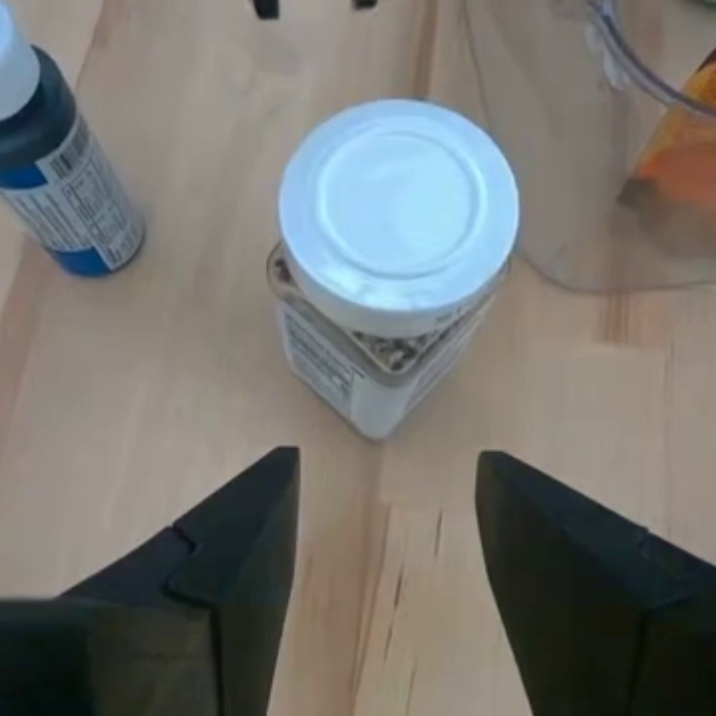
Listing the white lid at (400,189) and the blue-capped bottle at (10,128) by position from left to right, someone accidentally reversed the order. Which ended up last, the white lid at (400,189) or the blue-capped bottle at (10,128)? The blue-capped bottle
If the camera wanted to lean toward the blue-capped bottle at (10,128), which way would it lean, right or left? Left
